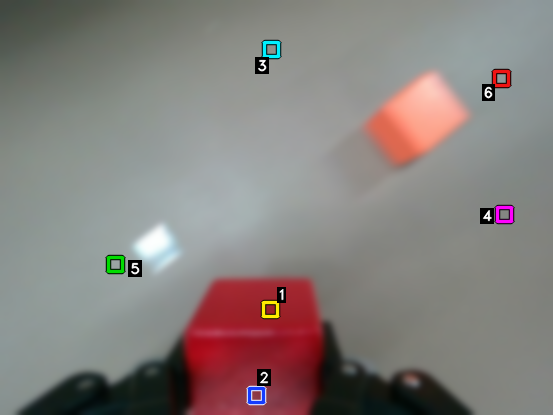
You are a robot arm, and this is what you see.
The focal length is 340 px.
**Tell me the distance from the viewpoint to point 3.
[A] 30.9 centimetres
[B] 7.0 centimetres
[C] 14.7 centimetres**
[A]

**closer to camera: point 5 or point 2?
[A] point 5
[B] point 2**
[B]

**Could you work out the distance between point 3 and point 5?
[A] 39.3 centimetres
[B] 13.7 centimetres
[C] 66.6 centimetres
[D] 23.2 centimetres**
[D]

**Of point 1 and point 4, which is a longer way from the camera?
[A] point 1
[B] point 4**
[B]

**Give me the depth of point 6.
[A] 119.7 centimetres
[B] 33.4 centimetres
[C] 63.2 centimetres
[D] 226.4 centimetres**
[B]

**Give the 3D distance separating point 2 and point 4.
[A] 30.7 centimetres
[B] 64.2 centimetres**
[A]

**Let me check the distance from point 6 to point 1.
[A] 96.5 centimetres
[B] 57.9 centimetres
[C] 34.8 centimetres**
[C]

